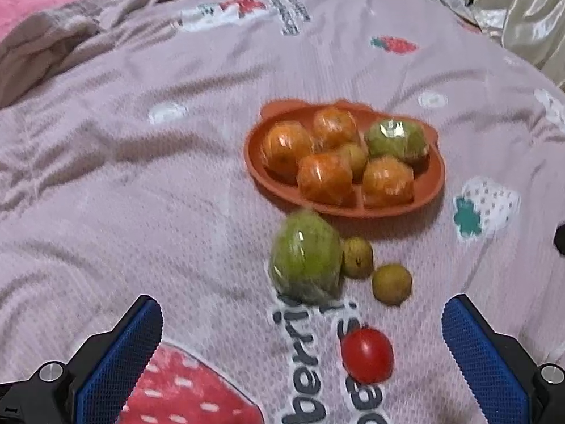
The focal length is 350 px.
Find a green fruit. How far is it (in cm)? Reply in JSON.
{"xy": [393, 282], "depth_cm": 21.0}
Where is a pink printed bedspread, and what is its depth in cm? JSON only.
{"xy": [100, 184], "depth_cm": 24.4}
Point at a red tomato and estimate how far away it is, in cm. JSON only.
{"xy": [368, 359], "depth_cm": 17.4}
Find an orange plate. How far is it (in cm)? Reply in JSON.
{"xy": [431, 177], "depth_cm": 26.2}
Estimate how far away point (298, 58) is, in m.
0.378
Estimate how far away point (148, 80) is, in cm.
31.3
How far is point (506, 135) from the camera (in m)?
0.334
